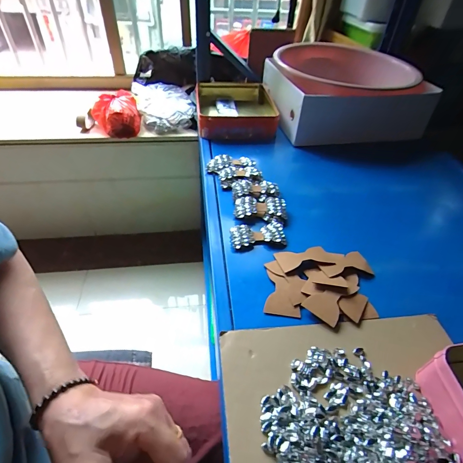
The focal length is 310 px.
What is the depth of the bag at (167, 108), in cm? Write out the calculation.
Endpoints: (137, 108), (196, 108)
Real span ≈ 23.1 cm
Apparent span = 196 - 137 = 59 px
Distance = focal length × real span / apparent span = 310 × 23.1 / 59 = 121.4 cm
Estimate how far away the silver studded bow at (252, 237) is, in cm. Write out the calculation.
Endpoints: (230, 237), (284, 233)
Real span ≈ 8.9 cm
Apparent span = √((284 - 230)² + (237 - 233)²) = 54 px
Distance = focal length × real span / apparent span = 310 × 8.9 / 54 = 51.1 cm
